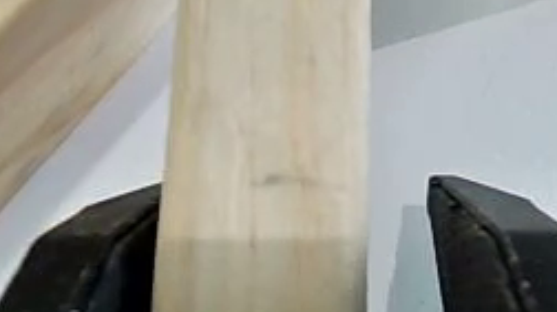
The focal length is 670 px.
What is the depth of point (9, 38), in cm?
12.5
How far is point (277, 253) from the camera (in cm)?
7.3
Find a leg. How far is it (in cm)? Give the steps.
Position in the image: (272, 45)
Opposite edges: (169, 130), (368, 136)
Span in pixels = sqrt((368 - 169)^2 + (136 - 130)^2) = 199 px
True span ≈ 2.4 cm
Distance = focal length * true span / span in pixels = 670 * 2.4 / 199 = 8.1 cm
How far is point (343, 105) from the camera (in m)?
0.08
